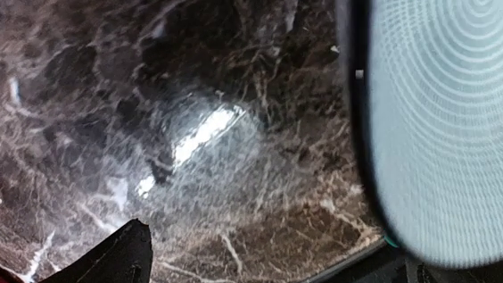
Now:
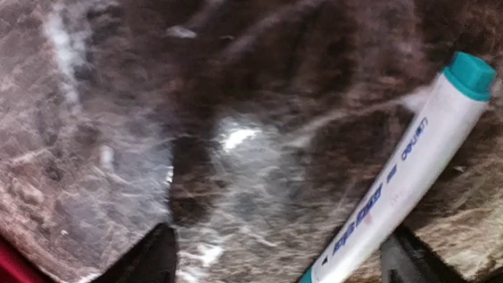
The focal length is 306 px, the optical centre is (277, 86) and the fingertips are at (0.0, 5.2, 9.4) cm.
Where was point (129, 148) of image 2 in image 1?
[29, 73]
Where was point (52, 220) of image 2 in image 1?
out of view
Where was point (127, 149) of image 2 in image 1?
[28, 75]
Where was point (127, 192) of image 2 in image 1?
[35, 126]
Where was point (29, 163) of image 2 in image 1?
out of view
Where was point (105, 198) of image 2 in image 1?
[21, 141]
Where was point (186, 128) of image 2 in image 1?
[66, 38]
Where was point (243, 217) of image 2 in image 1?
[132, 133]
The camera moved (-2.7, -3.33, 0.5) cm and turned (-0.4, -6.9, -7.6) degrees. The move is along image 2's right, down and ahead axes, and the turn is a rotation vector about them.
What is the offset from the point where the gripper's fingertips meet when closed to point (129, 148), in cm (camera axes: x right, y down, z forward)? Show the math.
Match in image 1: (29, 73)
Lens distortion: too large to triangulate
Depth by eye ≈ 8.2 cm
Right of the camera ≈ -4.4 cm
Down from the camera ≈ 1.8 cm
From the fingertips = (right, down, depth) - fingertips = (-4.4, 1.8, 8.2) - (0.0, 5.2, 9.4) = (-4.4, -3.4, -1.2) cm
Would the fingertips close on that exact spot? no
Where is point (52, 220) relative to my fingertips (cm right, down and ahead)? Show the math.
Match in image 1: out of view, so can't triangulate
Depth by eye ≈ 11.1 cm
Right of the camera ≈ -11.0 cm
Down from the camera ≈ 6.6 cm
From the fingertips = (right, down, depth) - fingertips = (-11.0, 6.6, 11.1) - (0.0, 5.2, 9.4) = (-11.0, 1.4, 1.7) cm
Would the fingertips close on that exact spot? no
